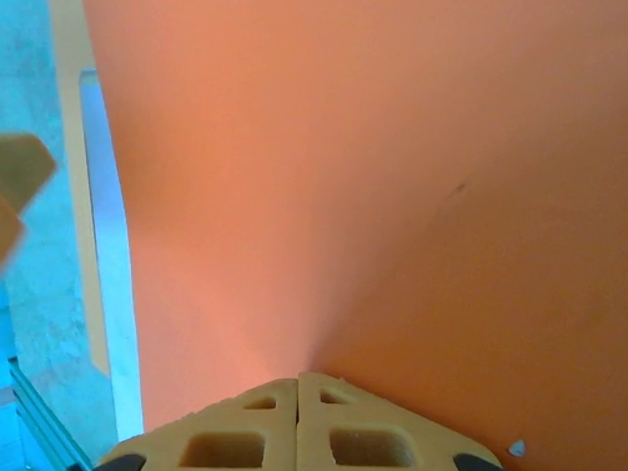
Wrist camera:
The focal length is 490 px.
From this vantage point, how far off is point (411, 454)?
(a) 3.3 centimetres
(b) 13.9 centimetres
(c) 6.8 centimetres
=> c
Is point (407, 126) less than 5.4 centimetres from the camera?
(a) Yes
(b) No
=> b
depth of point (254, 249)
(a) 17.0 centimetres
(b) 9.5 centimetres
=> b
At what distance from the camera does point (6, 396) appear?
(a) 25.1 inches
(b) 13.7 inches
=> a
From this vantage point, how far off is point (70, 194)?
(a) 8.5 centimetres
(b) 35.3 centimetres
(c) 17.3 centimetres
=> b
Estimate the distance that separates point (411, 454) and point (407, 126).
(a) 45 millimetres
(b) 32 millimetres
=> a
